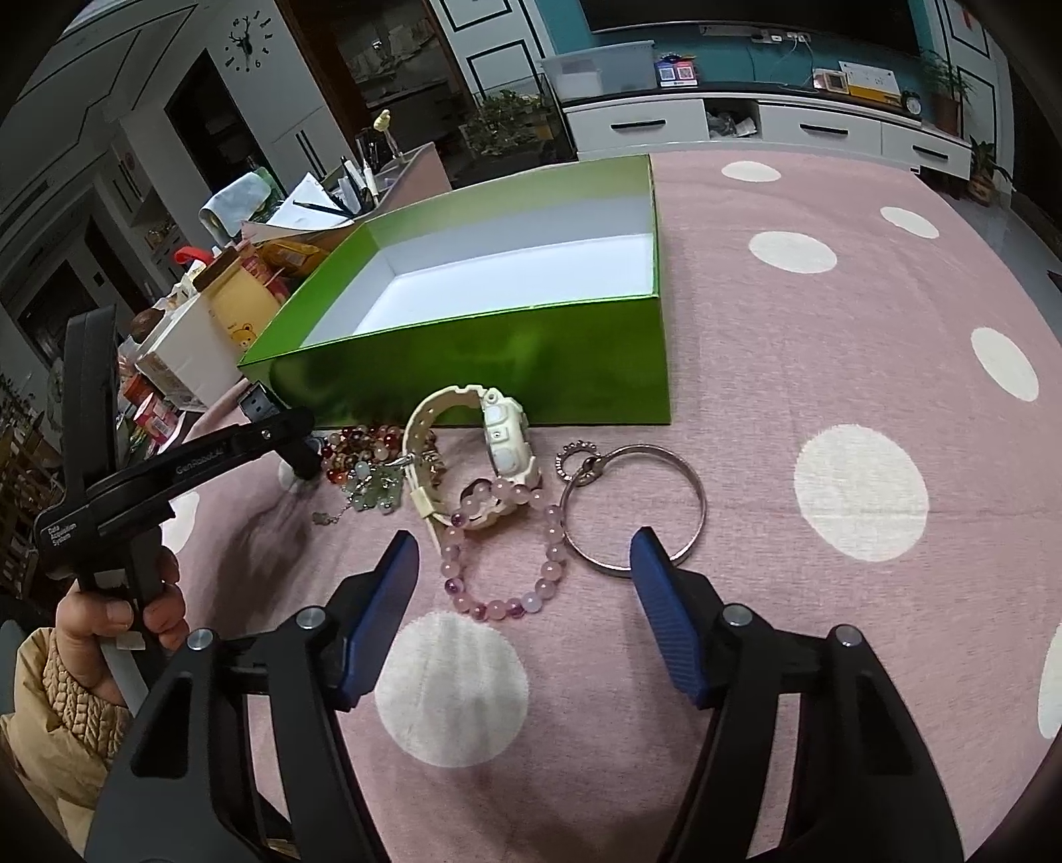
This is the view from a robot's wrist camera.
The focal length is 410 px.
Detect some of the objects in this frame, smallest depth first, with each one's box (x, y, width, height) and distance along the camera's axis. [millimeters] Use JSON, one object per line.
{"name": "white wristwatch", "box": [402, 384, 139, 145], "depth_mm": 164}
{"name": "silver bangle", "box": [559, 443, 149, 135], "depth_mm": 182}
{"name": "green box", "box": [240, 156, 430, 271], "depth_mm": 292}
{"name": "white cardboard box", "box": [136, 295, 106, 114], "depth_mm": 347}
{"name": "green potted plant", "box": [465, 90, 71, 67], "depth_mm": 1549}

